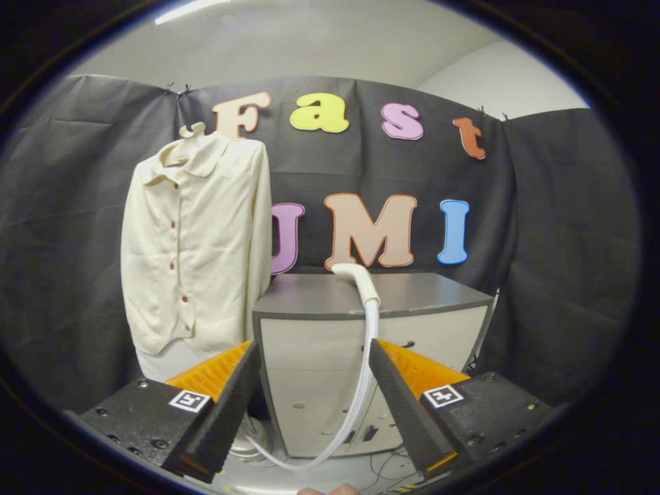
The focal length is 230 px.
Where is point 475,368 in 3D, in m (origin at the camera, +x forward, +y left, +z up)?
(1.020, -0.962, -0.879)

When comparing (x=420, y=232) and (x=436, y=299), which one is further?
(x=420, y=232)

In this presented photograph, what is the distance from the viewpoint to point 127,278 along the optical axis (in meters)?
0.39

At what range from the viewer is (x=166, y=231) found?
0.40 metres

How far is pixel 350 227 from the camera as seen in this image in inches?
31.99

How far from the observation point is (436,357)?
42.8 centimetres

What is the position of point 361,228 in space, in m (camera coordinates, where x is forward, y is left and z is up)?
(0.816, -0.117, 0.080)

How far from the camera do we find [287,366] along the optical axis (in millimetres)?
400

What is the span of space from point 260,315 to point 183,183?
0.36 m

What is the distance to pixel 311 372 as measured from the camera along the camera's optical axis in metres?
0.41

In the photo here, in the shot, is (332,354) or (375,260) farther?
(375,260)

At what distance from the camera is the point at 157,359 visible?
0.38 meters

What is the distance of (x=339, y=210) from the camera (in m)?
0.80

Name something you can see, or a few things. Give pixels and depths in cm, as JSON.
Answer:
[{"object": "cream button-up shirt", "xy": [196, 247], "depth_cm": 40.2}, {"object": "grey cabinet", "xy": [423, 292], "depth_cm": 49.8}]

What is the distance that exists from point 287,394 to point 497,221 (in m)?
1.12

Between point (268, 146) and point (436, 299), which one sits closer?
point (436, 299)

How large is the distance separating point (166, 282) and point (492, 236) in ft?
3.96

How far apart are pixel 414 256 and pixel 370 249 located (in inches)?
7.30
